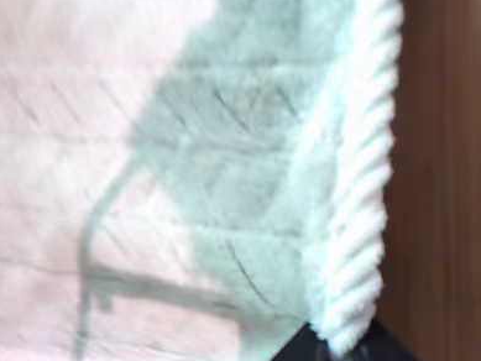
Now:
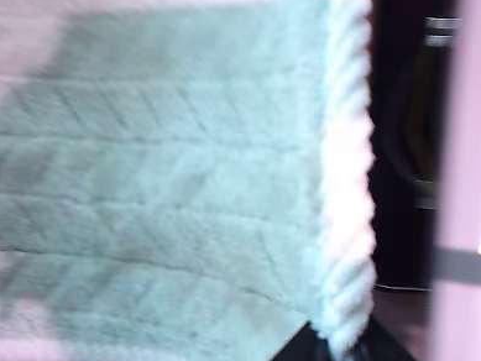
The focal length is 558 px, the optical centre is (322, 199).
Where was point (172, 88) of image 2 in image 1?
out of view
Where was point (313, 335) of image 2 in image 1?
on the gripper
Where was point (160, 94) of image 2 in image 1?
out of view
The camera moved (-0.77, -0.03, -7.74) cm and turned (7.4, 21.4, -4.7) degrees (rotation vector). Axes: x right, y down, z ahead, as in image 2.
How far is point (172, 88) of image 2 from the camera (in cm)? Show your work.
Same point in image 1: out of view, so can't triangulate
Depth by eye ~ 20.4 cm
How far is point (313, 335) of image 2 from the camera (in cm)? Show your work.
Same point in image 1: it moves with the camera, so can't triangulate
Depth by eye ~ 11.2 cm
